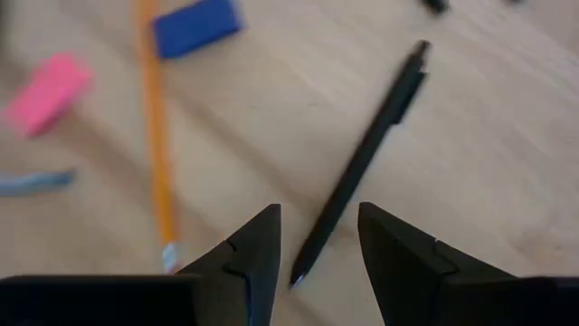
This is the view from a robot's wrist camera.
In the tool frame, the up-or-down offset from the tool line to the blue eraser at pixel (x=195, y=25) is 0.07m up.
To be in line with the black pen at pixel (x=362, y=162), the fingertips should slide 0.03m to the right.
In the camera picture, the vertical way to aim at the orange pencil at pixel (x=155, y=127) is up.
Measured along the approach axis, the fingertips are short of the blue eraser at pixel (x=195, y=25) by 0.08m.
To center the pink eraser at pixel (x=47, y=92) on the tool axis, the gripper moves 0.15m to the left and 0.04m up.
The z-distance from the camera to the pink eraser at pixel (x=47, y=92) is 0.17m.
Moving straight along its axis, the tool tip reaches the level of the black pen at pixel (x=362, y=162) after 0.05m.
